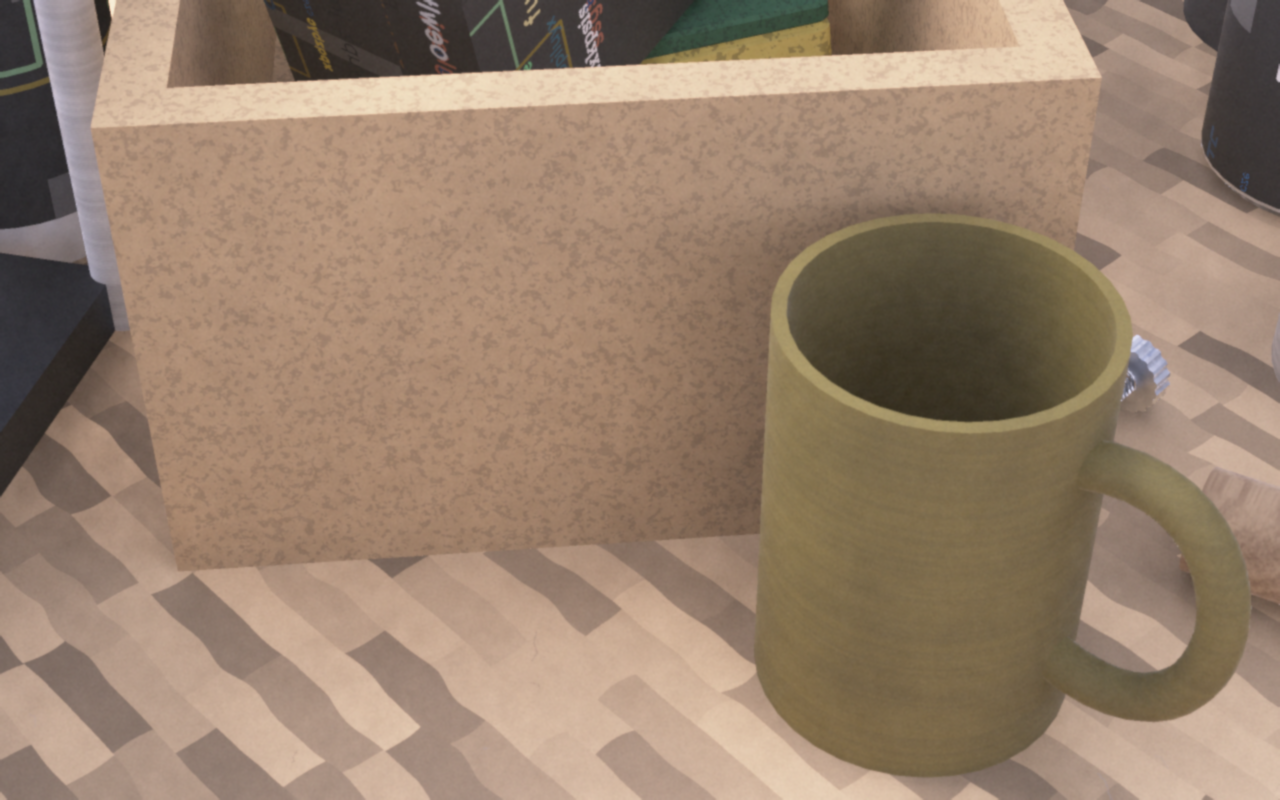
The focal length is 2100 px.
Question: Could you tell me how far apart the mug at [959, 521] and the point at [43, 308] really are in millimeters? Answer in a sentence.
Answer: A straight line from the mug at [959, 521] to the point at [43, 308] would be 261 mm long.

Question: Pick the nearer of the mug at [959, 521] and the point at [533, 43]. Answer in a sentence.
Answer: Depth-wise, of the mug at [959, 521] and the point at [533, 43], the nearer is the mug at [959, 521].

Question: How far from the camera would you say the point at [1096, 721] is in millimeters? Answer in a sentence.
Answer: The point at [1096, 721] sits 449 mm from the camera.

